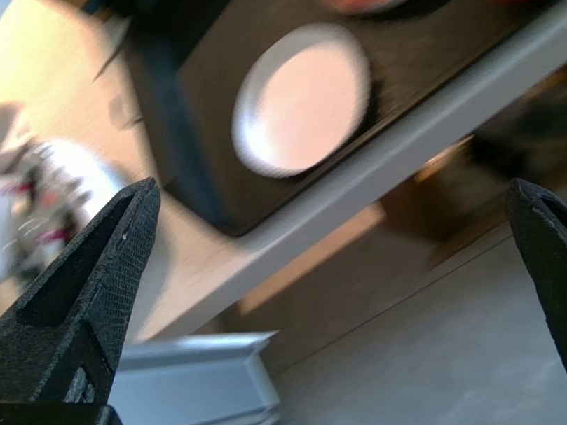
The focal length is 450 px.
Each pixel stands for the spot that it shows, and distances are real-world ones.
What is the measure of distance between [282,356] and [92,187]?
980mm

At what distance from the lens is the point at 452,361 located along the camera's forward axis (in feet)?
3.332

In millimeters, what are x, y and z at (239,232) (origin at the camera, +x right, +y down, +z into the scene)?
(-33, 15, 343)

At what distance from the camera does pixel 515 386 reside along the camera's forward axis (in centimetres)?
93.5

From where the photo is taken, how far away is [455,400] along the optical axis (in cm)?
99.7

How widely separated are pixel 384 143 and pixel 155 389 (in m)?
0.226

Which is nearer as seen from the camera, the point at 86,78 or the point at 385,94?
the point at 385,94

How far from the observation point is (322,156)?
0.308 meters

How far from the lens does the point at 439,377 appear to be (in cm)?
102.5

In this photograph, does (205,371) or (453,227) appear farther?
(453,227)

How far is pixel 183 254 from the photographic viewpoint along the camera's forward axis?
38.8 cm

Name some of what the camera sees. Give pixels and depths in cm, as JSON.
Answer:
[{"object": "dark mat", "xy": [281, 57], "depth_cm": 34.3}, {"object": "pale desk", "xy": [408, 155], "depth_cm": 28.7}, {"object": "round white plate", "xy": [302, 99], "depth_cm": 32.8}]

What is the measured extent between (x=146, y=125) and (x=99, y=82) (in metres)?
0.175

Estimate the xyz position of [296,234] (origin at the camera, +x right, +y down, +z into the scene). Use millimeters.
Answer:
(9, 16, 322)

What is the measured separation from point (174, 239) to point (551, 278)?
338 mm

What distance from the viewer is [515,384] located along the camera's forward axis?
93.6 centimetres

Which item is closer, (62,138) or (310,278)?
(62,138)

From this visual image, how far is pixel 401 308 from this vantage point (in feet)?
3.630
